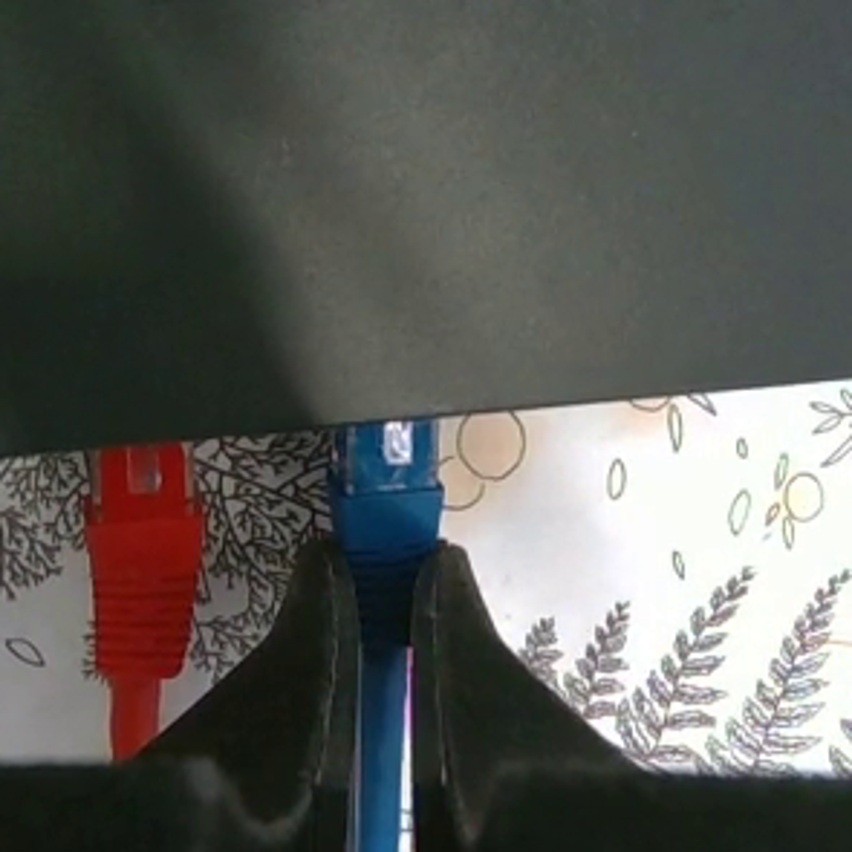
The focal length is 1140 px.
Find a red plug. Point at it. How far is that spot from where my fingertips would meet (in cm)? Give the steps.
Where the fingertips would meet: pixel (392, 572), depth ≈ 14.9 cm
Red plug: pixel (142, 506), depth ≈ 13.6 cm
Forward = object depth − fingertip depth = 13.6 − 14.9 = -1.3 cm
Right of the fingertips ≈ -3.0 cm
Down from the fingertips ≈ -0.9 cm
Distance = √(forward² + right² + down²) = √((-1.3)² + (-3.0)² + (-0.9)²) = 3.4 cm
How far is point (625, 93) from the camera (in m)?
0.117
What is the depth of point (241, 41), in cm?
10.6
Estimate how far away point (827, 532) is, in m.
0.175
